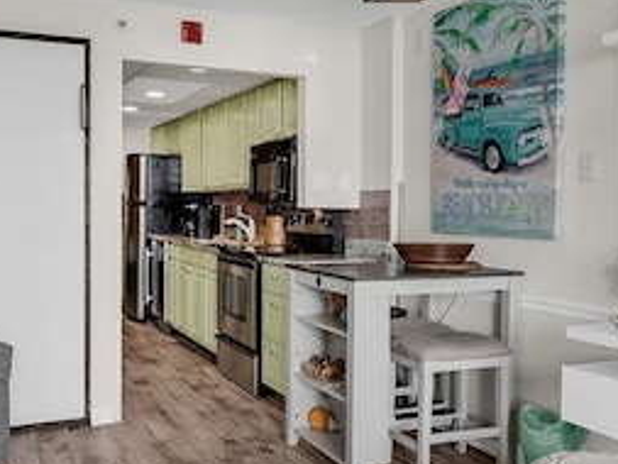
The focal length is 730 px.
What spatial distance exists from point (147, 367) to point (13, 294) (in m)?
1.82

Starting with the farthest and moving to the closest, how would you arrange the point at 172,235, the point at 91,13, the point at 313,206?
the point at 172,235, the point at 313,206, the point at 91,13

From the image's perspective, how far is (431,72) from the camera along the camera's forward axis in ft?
13.4

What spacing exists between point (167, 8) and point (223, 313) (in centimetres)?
221

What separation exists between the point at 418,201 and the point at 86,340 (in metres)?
2.01

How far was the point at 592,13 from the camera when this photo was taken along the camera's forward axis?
3136mm

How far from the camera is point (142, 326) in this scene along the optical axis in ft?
23.8

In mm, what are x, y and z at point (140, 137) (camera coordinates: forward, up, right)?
(8618, 1132, -2025)

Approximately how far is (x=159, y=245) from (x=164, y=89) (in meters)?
1.82

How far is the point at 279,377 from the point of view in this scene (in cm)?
445

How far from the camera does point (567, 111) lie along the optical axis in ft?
10.7

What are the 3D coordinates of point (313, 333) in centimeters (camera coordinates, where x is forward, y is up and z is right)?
(388, -52, 2)

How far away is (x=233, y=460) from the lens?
11.6 feet

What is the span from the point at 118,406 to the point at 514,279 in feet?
7.31

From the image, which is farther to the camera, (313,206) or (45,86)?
(313,206)

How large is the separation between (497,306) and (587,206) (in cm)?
72

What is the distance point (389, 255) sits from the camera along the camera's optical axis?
441 centimetres

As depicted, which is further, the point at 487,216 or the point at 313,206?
the point at 313,206

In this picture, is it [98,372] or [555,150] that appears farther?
[98,372]

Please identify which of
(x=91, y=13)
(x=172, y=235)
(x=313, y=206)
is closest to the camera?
(x=91, y=13)

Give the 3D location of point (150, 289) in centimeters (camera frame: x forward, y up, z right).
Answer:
(736, -57, -162)

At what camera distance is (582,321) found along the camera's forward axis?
3.17 m

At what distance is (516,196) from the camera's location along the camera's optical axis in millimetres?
3516
